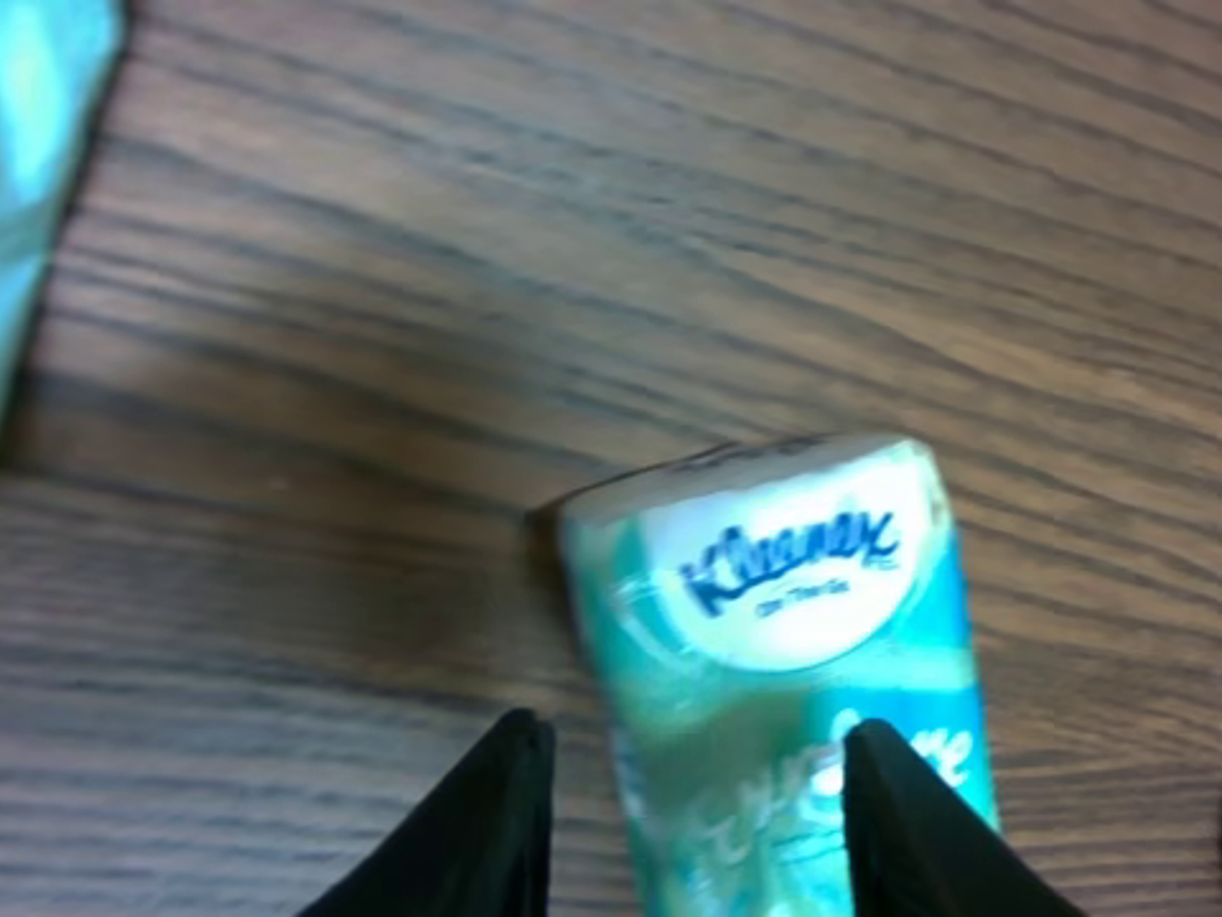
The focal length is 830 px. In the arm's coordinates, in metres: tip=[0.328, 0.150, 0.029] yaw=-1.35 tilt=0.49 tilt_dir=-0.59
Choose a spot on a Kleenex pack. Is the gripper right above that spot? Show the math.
Kleenex pack: at (765, 559)
Going straight down, the gripper lands at: (703, 738)
Offset right in the picture: about 0.008 m
Offset up in the picture: about 0.022 m
Picture right, in the arm's axes = (cos(yaw), sin(yaw)) = (cos(-1.35), sin(-1.35)) = (0.219, -0.976)
Picture up, in the arm's axes = (-sin(yaw), cos(yaw)) = (0.976, 0.219)
Move = offset right * picture right + offset up * picture up = 0.008 * (0.219, -0.976) + 0.022 * (0.976, 0.219) = (0.023, -0.003) m
New position = tip + move = (0.328, 0.150) + (0.023, -0.003) = (0.351, 0.147) m
Length of the move = sqrt(0.023^2 + (-0.003)^2) = 0.023 m
Lined up (within 0.02 m)? 0.023 >= 0.02, so no
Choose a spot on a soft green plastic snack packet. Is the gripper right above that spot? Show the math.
Soft green plastic snack packet: at (11, 54)
Going straight down, the gripper lands at: (703, 738)
Offset right in the picture: about -0.070 m
Offset up in the picture: about 0.077 m
Picture right, in the arm's axes = (cos(yaw), sin(yaw)) = (cos(-1.35), sin(-1.35)) = (0.219, -0.976)
Picture up, in the arm's axes = (-sin(yaw), cos(yaw)) = (0.976, 0.219)
Move = offset right * picture right + offset up * picture up = -0.070 * (0.219, -0.976) + 0.077 * (0.976, 0.219) = (0.060, 0.085) m
New position = tip + move = (0.328, 0.150) + (0.060, 0.085) = (0.388, 0.235) m
Length of the move = sqrt(0.060^2 + 0.085^2) = 0.104 m
Lined up (within 0.02 m)? 0.104 >= 0.02, so no
